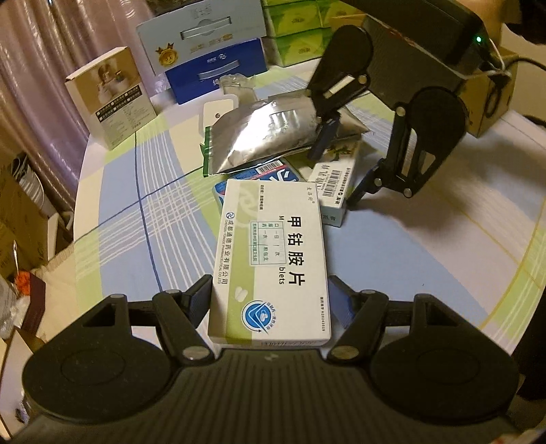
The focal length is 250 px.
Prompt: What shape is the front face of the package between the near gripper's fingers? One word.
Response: Rectangular

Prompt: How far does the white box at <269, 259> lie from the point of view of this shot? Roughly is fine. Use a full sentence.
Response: The camera's distance to the white box at <269, 259> comes out to 16 cm.

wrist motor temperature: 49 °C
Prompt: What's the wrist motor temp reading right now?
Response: The wrist motor is at 49 °C.

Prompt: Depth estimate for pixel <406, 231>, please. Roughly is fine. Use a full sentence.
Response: The camera depth at pixel <406, 231> is 21 cm.

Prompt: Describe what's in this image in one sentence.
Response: A black gripper's fingers are around a white box with Asian characters on it, on a striped cloth with other packages, while another black robotic gripper reaches in from the upper right.

